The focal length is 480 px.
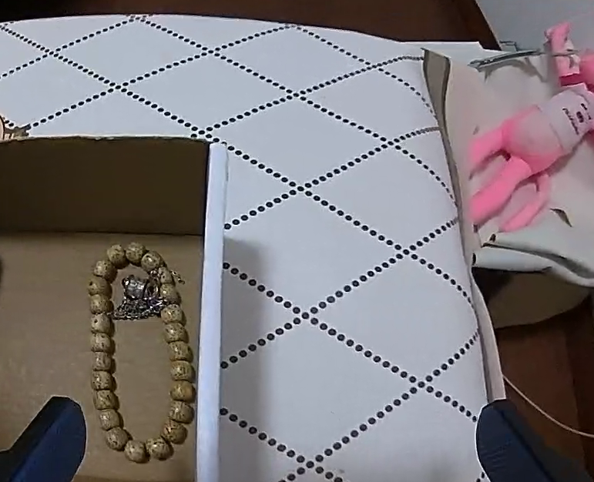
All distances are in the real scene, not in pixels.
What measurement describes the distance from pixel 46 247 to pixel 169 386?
8.9cm

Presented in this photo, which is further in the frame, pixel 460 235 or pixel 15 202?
pixel 460 235

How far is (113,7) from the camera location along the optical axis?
0.905 m

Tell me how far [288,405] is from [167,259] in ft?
0.275

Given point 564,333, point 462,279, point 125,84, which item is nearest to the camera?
point 462,279

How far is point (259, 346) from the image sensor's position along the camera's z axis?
20.4 cm

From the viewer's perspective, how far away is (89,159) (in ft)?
0.539

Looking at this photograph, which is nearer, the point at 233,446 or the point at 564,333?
the point at 233,446

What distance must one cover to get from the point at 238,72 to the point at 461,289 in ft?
0.585

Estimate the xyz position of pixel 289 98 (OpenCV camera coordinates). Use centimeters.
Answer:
(-0.4, -8.4, 27.1)

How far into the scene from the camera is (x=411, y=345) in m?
0.215

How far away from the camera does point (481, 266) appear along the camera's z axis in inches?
19.40

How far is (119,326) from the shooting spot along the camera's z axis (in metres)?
0.194

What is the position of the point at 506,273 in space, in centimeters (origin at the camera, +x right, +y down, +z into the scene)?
(25.0, 3.6, 52.9)

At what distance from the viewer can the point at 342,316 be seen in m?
0.217

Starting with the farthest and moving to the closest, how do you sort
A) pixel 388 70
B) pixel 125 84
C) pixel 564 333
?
1. pixel 564 333
2. pixel 388 70
3. pixel 125 84

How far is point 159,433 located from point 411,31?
1070 mm

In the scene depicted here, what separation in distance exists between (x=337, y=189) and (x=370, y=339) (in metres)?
0.080

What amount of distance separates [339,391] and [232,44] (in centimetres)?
21.7

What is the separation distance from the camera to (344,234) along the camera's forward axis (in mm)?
236

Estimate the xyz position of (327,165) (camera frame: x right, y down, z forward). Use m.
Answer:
(0.016, -0.040, 0.253)

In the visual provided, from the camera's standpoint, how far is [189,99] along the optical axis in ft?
0.849

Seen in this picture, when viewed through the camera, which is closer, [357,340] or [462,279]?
[357,340]
